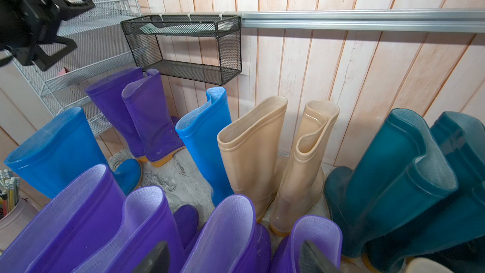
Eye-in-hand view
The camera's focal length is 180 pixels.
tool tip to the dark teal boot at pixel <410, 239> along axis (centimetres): 12.8
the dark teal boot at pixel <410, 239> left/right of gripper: right
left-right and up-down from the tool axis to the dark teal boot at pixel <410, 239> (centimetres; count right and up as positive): (26.2, -15.1)
